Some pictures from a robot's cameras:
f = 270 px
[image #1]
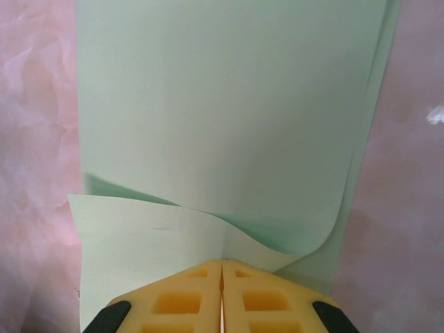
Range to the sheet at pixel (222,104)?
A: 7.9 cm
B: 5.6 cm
A
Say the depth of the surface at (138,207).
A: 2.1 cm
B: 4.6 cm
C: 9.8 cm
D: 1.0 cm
C
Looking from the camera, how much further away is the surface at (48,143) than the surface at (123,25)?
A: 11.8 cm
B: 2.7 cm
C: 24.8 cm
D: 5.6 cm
B
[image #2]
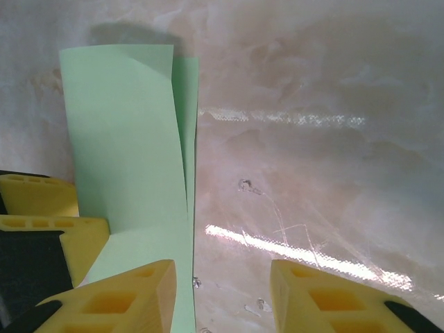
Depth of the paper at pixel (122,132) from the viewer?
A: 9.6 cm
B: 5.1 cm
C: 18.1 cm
C
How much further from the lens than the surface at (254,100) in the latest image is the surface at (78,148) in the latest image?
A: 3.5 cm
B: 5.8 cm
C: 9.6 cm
B
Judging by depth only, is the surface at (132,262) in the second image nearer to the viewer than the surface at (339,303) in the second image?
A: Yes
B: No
B
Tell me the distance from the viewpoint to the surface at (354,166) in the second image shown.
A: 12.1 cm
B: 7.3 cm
A
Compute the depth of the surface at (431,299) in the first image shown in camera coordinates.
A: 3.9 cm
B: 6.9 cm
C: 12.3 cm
B
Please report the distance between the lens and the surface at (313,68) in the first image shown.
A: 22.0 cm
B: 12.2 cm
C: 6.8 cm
C
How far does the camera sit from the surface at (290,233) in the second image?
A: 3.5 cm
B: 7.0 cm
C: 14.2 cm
C
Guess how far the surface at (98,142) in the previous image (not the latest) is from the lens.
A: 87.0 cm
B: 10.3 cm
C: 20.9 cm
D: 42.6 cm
B
